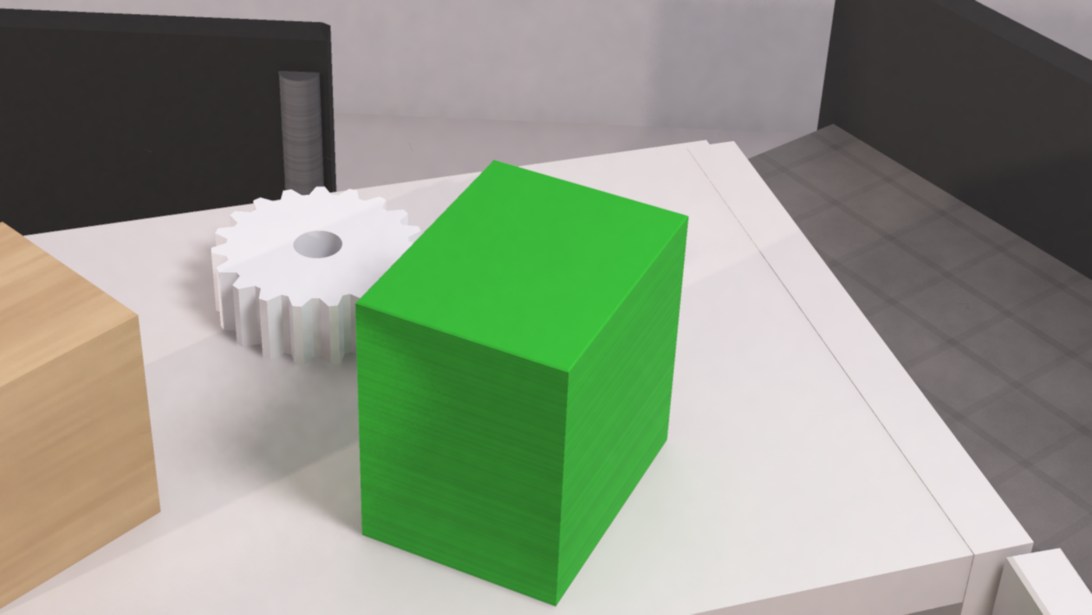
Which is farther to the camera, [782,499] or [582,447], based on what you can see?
[782,499]

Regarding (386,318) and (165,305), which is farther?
(165,305)

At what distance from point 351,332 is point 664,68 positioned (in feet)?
7.680

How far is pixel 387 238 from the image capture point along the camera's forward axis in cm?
50.6

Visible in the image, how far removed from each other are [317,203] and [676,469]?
0.422 ft

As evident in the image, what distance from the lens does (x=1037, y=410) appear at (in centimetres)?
90.3

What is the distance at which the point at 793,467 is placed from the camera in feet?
1.531

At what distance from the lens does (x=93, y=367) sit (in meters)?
0.408

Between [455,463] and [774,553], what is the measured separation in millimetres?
82

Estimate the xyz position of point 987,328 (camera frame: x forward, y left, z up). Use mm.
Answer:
(954, -222, -11)

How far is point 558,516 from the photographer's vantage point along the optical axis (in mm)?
409

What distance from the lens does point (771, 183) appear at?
1.056 metres

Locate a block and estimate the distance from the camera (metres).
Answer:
(518, 376), 0.392 metres

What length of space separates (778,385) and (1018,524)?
2.87 inches

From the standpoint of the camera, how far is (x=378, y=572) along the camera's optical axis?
1.417 feet

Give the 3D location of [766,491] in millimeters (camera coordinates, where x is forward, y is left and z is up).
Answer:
(459, -53, -44)

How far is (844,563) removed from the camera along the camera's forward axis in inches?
17.32

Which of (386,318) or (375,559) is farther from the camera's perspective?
(375,559)
